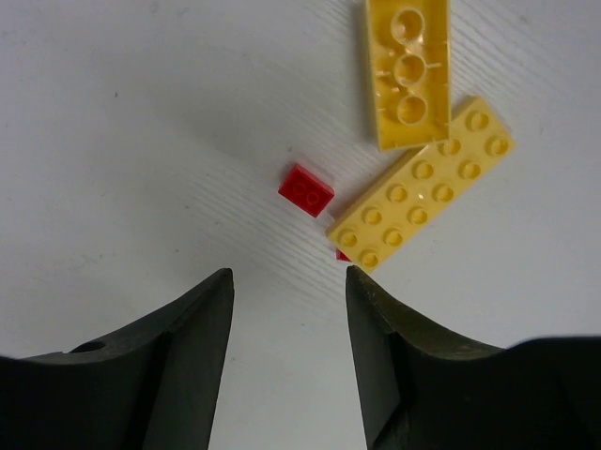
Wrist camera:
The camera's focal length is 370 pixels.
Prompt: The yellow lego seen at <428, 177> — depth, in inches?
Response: 6.8 inches

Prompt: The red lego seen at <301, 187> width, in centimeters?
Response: 1.7 centimeters

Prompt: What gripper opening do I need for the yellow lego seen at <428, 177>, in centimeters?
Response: 3.2 centimeters

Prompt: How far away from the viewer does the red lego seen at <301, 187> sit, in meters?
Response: 0.186 meters

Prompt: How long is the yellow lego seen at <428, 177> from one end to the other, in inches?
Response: 3.7 inches

